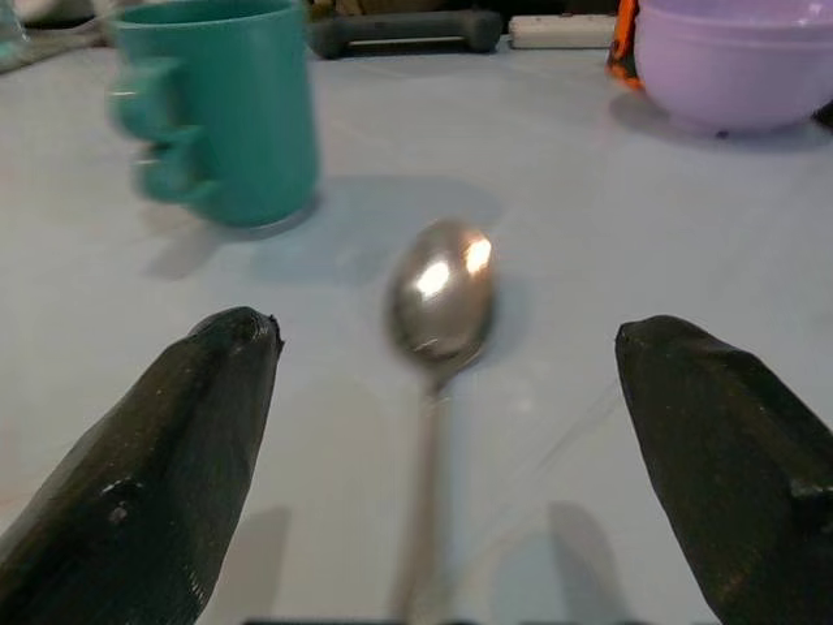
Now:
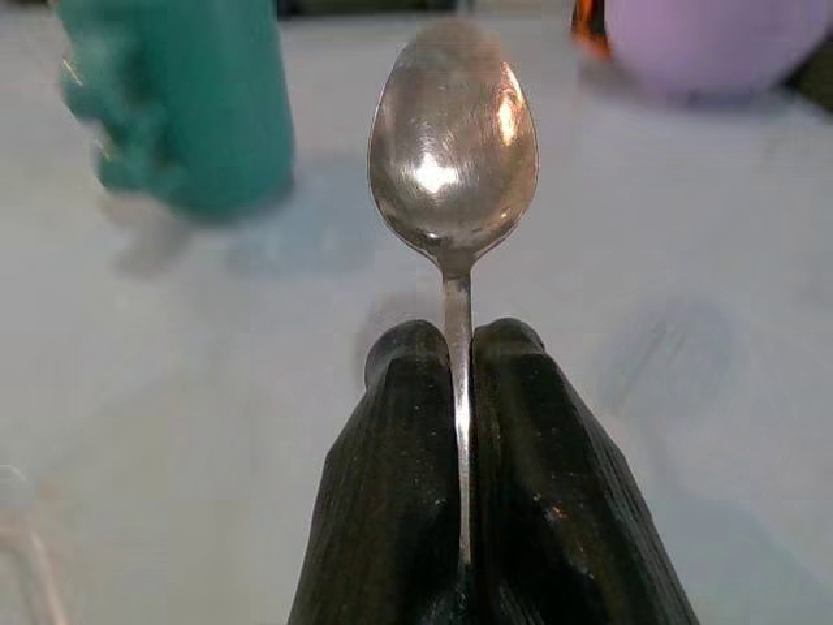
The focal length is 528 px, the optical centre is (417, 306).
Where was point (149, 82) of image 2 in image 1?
[188, 106]
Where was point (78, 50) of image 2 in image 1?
[130, 77]
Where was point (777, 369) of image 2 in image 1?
hidden
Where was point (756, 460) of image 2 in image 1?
hidden
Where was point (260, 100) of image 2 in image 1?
[289, 125]
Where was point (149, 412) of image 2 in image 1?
hidden
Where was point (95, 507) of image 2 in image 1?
hidden
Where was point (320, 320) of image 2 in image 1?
[326, 327]
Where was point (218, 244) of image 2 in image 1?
[243, 254]
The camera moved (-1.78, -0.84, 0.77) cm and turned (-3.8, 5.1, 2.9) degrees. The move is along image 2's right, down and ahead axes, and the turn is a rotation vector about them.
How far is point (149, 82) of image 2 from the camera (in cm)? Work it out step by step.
In image 1: (188, 106)
Lens distortion: small
Without the rotation = (188, 106) rotated by (3.8, -5.1, -2.9) degrees = (111, 69)
Parallax in x = 111 − 149 = -38 px
Pixels from centre = 111 − 417 = -306 px
Depth = (focal length × move right − pixels from centre × move ahead) / parallax = (528 × (-1.78) − (-306) × 0.77) / (-38) = (-939.84 − (-235.62)) / (-38) = -704.22 / (-38) = 18.5 cm
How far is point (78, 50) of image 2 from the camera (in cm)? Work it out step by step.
In image 1: (130, 77)
Lens distortion: small
Without the rotation = (130, 77) rotated by (3.8, -5.1, -2.9) degrees = (42, 37)
Parallax in x = 42 − 78 = -36 px
Pixels from centre = 42 − 417 = -375 px
Depth = (focal length × move right − pixels from centre × move ahead) / parallax = (528 × (-1.78) − (-375) × 0.77) / (-36) = (-939.84 − (-288.75)) / (-36) = -651.09 / (-36) = 18.1 cm
